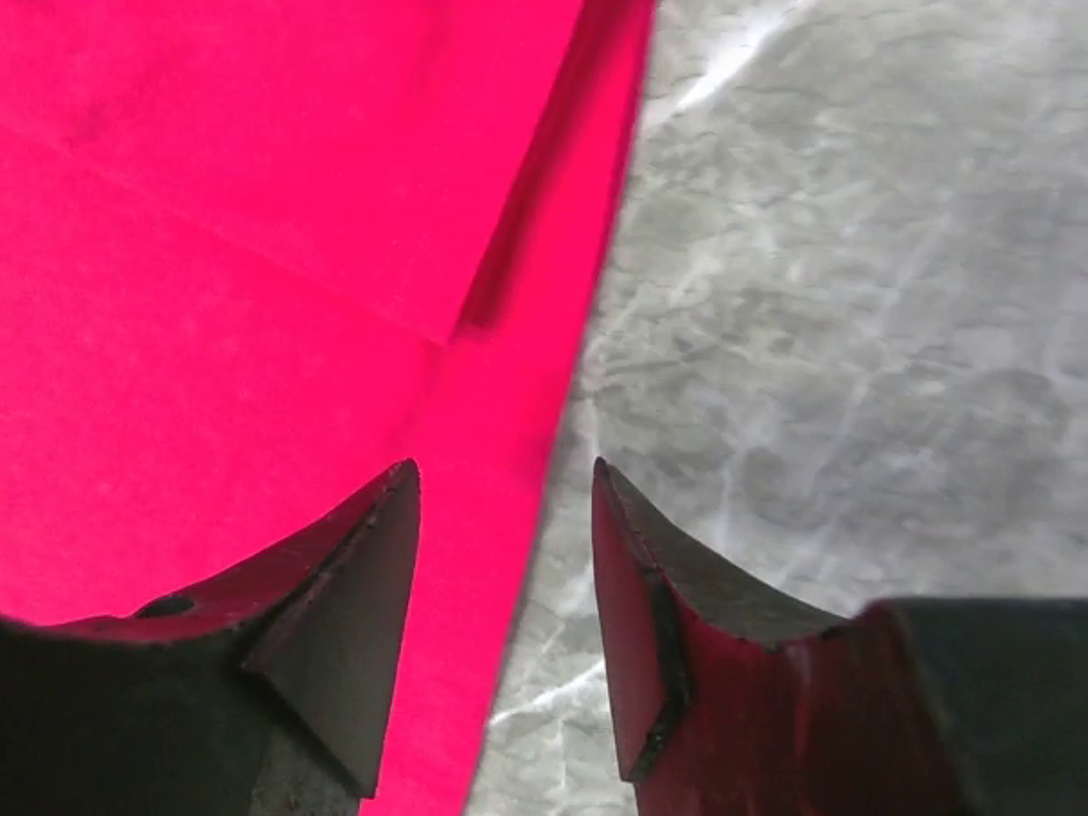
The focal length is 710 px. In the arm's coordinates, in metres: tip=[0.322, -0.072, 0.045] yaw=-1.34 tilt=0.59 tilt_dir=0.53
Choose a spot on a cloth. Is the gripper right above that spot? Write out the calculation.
Cloth: at (274, 220)
Spot straight below the gripper: (531, 426)
Gap right in the image ≈ -0.065 m
Gap up in the image ≈ 0.050 m
Image right, in the arm's axes = (cos(yaw), sin(yaw)) = (cos(-1.34), sin(-1.34)) = (0.229, -0.973)
Image up, in the arm's axes = (-sin(yaw), cos(yaw)) = (0.973, 0.229)
Move = gap right * image right + gap up * image up = -0.065 * (0.229, -0.973) + 0.050 * (0.973, 0.229) = (0.034, 0.075) m
Goal = tip + move = (0.322, -0.072) + (0.034, 0.075) = (0.356, 0.003) m
Length of the move = sqrt(0.034^2 + 0.075^2) = 0.082 m
Lined up (within 0.02 m)? 0.082 >= 0.02, so no
